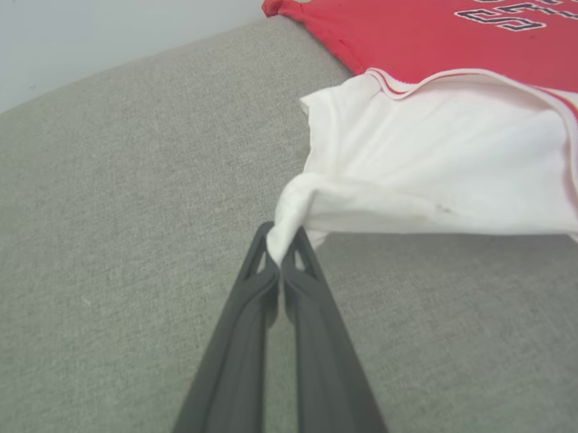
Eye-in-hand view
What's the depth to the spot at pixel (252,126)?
8.7 inches.
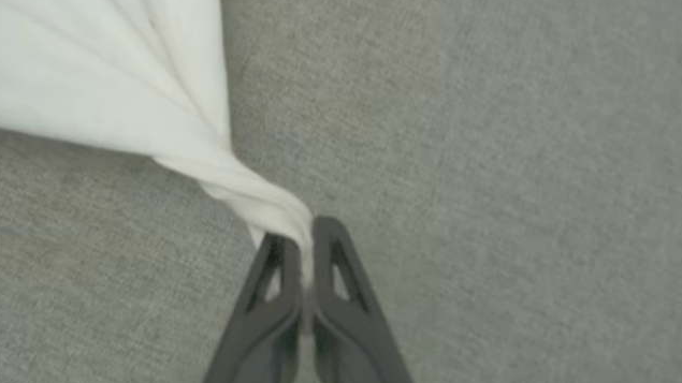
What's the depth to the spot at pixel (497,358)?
7.0 inches.
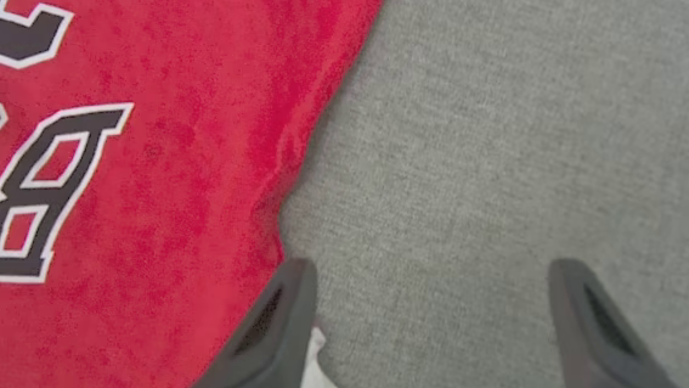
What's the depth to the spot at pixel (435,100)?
8.2 inches.
